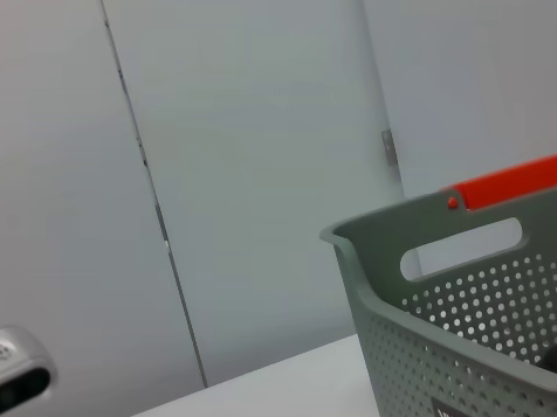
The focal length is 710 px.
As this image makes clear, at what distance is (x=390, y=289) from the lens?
554 mm

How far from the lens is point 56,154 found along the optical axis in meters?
0.815

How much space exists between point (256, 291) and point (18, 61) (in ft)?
1.279

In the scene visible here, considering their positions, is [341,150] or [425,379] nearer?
[425,379]

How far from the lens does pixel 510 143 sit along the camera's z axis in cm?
69.6

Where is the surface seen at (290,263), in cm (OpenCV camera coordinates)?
(1.5, 6.9, 88.8)

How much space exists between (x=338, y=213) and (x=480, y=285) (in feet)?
1.086

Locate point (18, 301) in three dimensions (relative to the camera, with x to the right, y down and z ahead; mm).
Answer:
(-304, 109, 827)

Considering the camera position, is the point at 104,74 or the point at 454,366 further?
the point at 104,74

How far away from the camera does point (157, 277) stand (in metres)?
0.857

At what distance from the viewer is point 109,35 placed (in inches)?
31.91

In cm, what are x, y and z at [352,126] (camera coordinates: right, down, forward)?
(9.2, -10.2, 87.8)

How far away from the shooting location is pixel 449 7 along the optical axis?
72.1 centimetres

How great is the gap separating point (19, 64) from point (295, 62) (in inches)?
12.54

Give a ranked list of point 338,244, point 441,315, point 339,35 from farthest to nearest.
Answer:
point 339,35
point 441,315
point 338,244

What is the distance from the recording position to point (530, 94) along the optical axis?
65.5 cm

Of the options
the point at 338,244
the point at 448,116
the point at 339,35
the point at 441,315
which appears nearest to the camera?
the point at 338,244

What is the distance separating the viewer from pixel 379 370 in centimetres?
48.3

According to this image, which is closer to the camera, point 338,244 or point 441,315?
point 338,244

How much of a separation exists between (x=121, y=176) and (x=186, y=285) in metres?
0.155

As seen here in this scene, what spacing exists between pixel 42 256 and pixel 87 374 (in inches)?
6.06

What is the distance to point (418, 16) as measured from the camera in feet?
2.521

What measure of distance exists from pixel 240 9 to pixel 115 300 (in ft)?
1.241
